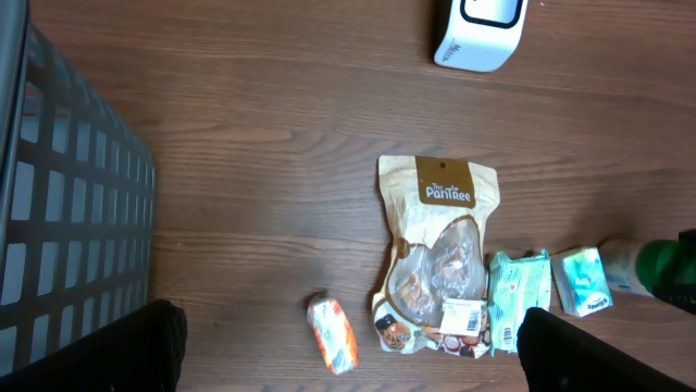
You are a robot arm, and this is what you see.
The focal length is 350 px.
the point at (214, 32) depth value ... 41.7 cm.
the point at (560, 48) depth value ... 48.4 cm.
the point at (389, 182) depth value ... 40.9 cm.
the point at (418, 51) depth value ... 45.2 cm.
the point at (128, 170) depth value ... 28.0 cm.
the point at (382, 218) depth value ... 42.2 cm.
